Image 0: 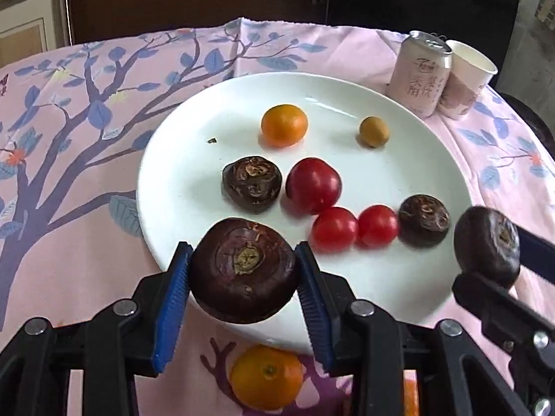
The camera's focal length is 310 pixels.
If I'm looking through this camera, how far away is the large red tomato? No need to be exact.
196 mm.
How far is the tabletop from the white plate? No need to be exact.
143 mm.
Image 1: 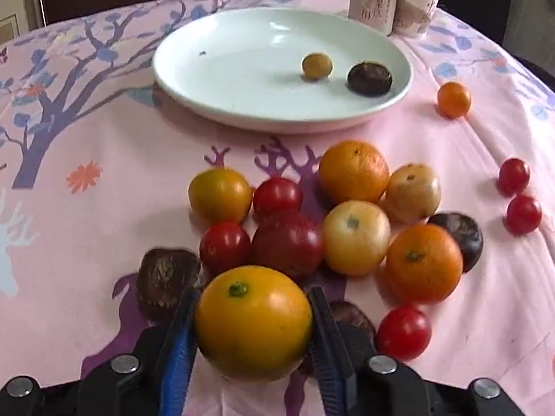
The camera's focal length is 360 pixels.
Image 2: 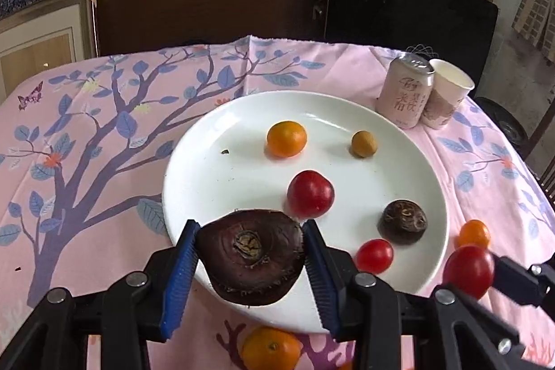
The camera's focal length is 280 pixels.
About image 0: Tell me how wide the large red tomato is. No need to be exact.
38 mm.
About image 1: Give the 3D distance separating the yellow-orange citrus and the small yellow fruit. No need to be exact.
297 mm.
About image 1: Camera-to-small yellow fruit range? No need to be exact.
327 mm.
